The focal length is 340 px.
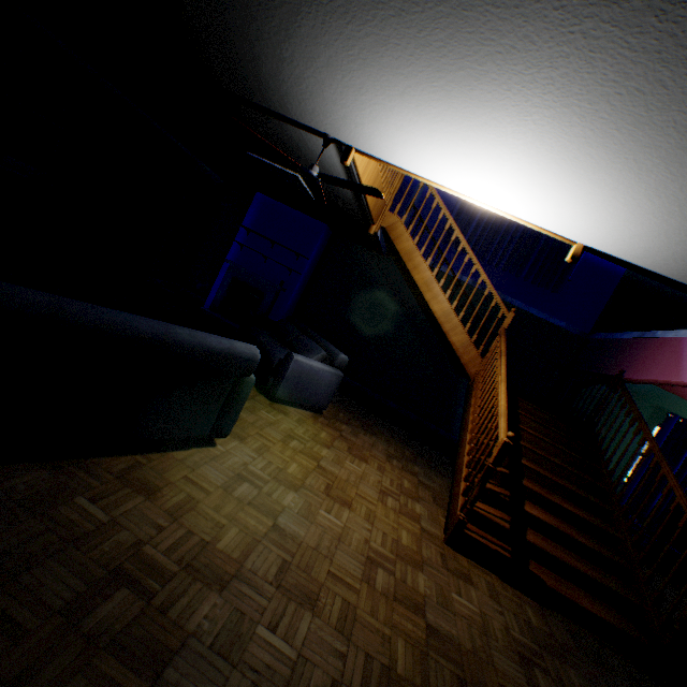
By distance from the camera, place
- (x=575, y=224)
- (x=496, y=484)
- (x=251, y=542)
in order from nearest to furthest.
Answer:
(x=251, y=542) < (x=575, y=224) < (x=496, y=484)

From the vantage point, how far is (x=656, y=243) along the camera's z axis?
2682 millimetres

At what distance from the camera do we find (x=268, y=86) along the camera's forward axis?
3299 millimetres

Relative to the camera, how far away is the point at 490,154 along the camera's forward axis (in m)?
2.64

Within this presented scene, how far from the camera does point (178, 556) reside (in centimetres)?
194

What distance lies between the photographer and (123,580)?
5.50ft

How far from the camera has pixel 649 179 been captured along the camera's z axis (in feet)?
6.93

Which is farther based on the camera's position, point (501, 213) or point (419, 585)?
point (501, 213)

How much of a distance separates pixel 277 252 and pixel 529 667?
8048 millimetres

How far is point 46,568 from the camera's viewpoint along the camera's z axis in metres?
1.56

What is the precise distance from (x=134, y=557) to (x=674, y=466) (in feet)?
31.8

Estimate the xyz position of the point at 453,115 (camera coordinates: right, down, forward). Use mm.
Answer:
(776, -1610, 2424)

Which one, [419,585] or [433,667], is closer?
[433,667]

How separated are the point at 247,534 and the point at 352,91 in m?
3.40

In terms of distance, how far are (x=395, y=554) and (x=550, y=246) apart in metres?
7.27

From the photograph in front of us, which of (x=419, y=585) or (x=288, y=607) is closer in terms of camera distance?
(x=288, y=607)

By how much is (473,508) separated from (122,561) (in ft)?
11.0

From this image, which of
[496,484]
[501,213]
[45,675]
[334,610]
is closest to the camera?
[45,675]

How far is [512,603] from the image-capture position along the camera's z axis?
121 inches

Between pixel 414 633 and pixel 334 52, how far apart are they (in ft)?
13.0

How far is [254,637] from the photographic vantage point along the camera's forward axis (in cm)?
172

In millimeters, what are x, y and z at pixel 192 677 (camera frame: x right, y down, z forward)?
(-634, 1405, 1443)

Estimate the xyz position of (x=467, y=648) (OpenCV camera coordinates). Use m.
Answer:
(0.84, 2.06, 2.32)
